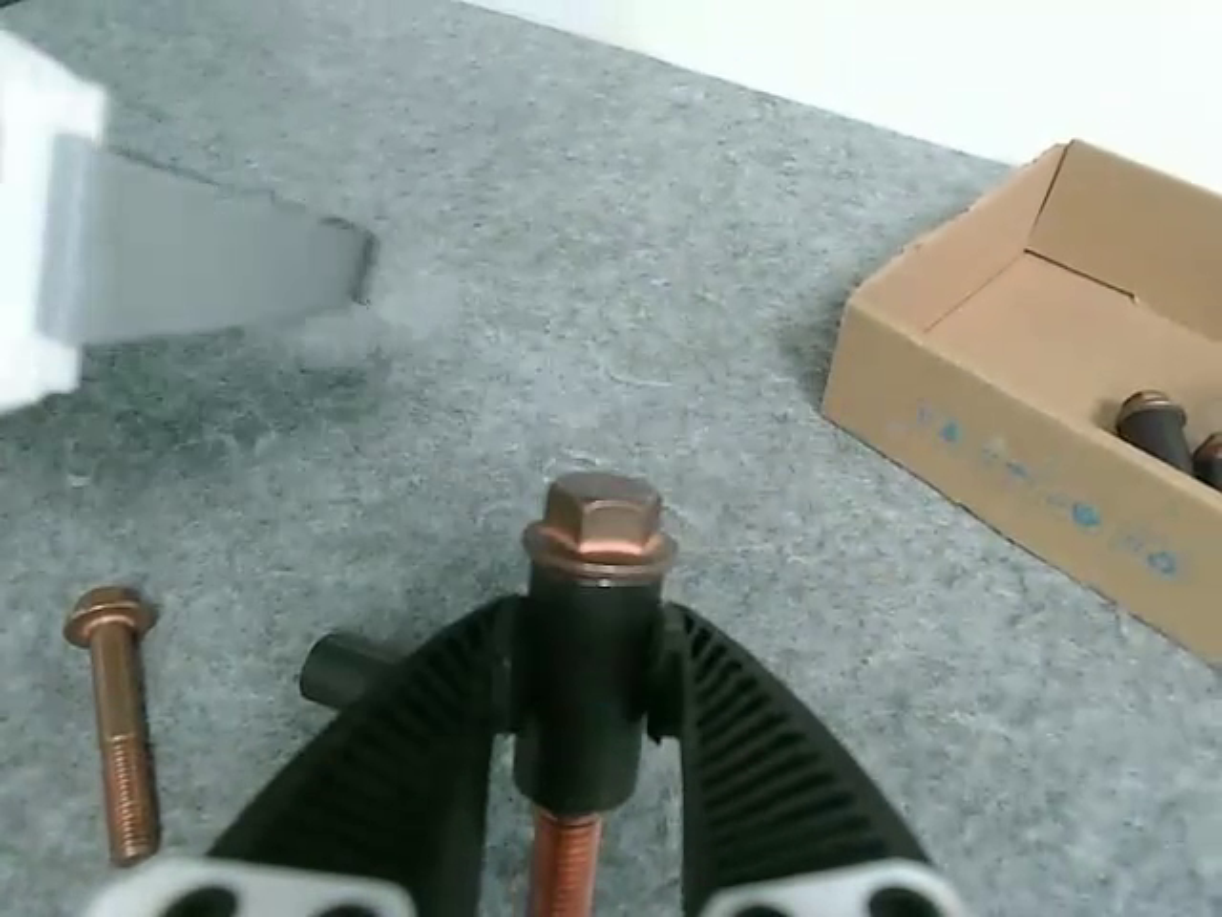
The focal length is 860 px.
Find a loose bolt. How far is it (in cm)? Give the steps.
Location: (115, 717)
Edge pixels: (109, 587), (114, 864)
Size in pixels = √((114 - 109)² + (864 - 587)²) = 277 px
Physical size ≈ 7.4 cm
Distance from the camera = focal length · physical size / size in pixels = 860 · 7.4 / 277 = 23.0 cm
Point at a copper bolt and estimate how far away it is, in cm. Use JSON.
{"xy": [602, 522], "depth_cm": 11.3}
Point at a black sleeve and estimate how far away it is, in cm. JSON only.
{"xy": [583, 660], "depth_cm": 11.4}
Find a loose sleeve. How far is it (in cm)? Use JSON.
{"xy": [348, 669], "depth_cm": 22.2}
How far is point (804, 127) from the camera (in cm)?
45.1
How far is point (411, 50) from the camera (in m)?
0.506
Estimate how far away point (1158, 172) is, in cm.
32.3
